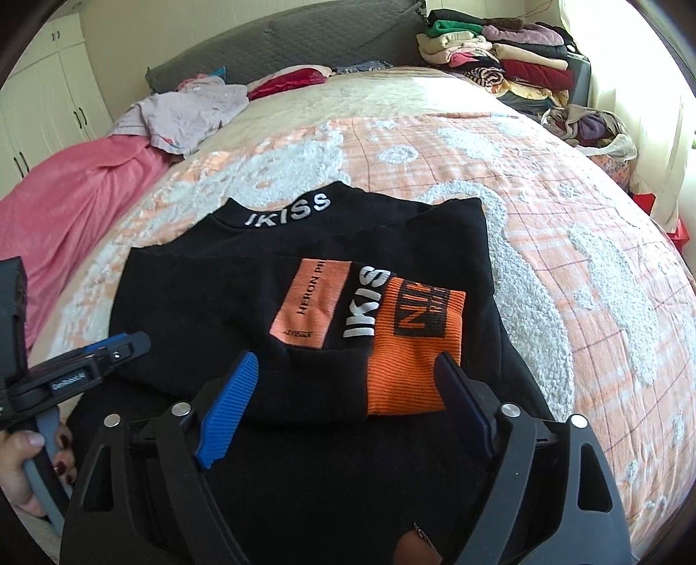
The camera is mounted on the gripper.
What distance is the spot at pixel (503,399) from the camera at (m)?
0.12 m.
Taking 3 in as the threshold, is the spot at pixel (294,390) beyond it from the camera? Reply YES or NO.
YES.
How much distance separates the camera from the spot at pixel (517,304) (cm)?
17 cm.
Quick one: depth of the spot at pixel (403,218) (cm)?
23 cm.
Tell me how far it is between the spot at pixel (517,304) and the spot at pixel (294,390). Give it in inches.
6 in.
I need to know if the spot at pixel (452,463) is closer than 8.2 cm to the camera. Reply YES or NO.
NO.
